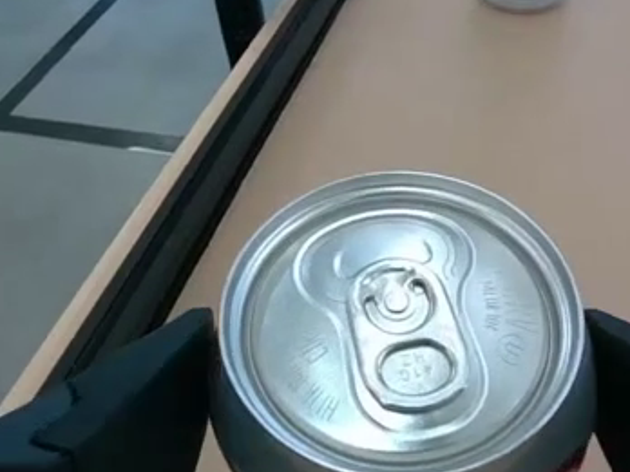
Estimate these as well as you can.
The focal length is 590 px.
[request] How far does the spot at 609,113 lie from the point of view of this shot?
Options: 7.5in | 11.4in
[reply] 11.4in
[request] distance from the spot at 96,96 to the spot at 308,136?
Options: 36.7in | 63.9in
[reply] 63.9in
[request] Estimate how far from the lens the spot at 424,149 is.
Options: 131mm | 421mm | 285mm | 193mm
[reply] 285mm
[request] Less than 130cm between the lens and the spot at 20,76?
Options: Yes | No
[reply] No
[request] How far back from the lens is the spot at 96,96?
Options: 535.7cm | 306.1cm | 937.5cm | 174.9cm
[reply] 174.9cm
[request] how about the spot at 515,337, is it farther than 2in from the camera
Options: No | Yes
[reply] Yes
